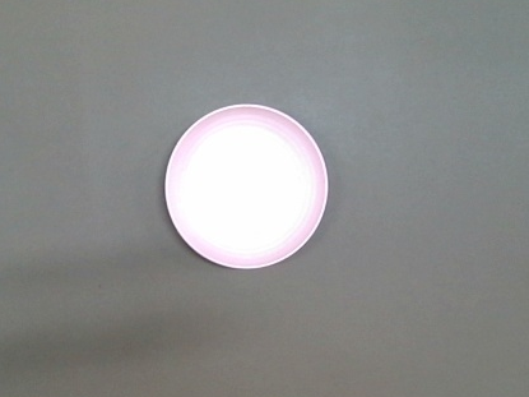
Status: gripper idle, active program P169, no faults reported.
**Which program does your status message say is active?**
The active program is P169.

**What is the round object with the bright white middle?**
It looks like a shallow pale pink plate or dish.

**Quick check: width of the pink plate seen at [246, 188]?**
19.7 cm

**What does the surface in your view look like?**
It is a plain, smooth grey surface.

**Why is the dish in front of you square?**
It isn't square; it's round.

